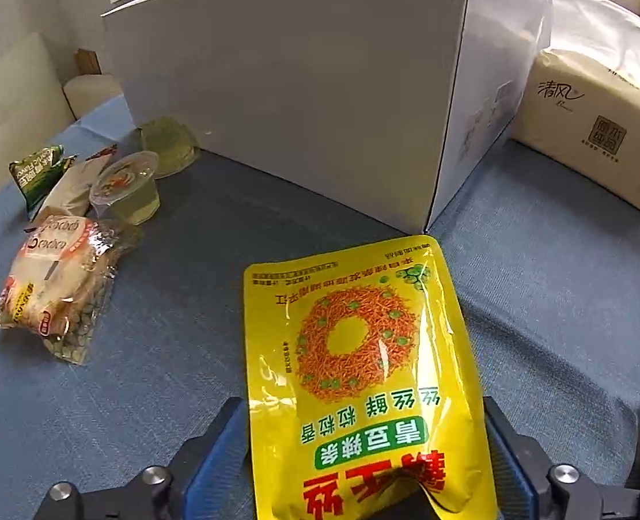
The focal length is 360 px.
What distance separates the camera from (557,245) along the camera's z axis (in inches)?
6.44

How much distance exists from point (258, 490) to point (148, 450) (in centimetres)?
5.2

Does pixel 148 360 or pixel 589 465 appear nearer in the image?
pixel 589 465

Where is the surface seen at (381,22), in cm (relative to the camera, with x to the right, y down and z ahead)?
(1.9, -8.5, 10.4)

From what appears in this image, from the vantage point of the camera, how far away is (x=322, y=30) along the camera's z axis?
12.0 cm

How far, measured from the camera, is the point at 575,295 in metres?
0.142

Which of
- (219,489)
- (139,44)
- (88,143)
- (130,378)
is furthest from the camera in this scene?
(88,143)

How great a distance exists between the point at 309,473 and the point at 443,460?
1.61 inches

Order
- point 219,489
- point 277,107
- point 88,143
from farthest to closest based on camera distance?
point 88,143
point 277,107
point 219,489

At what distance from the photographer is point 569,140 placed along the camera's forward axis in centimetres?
19.6

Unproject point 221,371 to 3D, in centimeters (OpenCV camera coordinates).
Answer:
(-4.1, 4.4, 13.4)

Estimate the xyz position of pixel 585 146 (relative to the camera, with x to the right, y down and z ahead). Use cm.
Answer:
(18.1, -8.9, 18.9)

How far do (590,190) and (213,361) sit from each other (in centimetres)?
26.0

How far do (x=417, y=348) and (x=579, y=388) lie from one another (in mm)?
80

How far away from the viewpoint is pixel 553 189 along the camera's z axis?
195mm

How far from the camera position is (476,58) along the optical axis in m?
0.110

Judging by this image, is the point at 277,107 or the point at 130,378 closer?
the point at 130,378

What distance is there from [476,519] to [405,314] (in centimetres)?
7.4

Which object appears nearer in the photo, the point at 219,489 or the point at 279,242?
the point at 219,489

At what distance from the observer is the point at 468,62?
10.7cm

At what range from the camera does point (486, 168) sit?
20.7 cm

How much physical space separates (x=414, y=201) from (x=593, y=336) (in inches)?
4.22

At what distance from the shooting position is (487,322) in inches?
5.41
